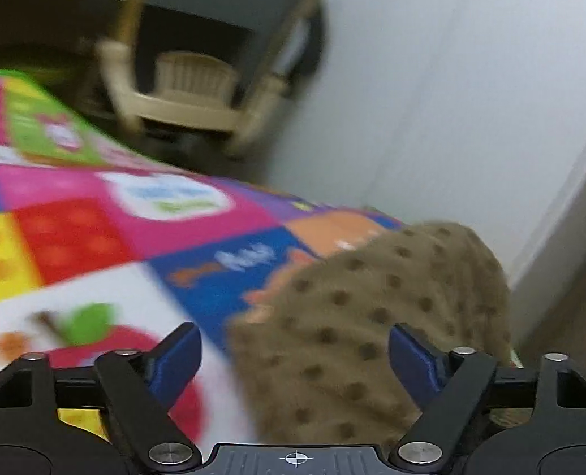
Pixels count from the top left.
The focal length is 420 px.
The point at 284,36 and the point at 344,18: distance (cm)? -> 16.5 cm
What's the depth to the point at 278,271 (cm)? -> 42.0 cm
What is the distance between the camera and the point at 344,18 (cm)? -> 99.9 cm
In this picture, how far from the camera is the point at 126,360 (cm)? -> 9.5 cm
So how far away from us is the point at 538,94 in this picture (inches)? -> 24.4 in
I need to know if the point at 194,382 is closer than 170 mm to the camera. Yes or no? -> no
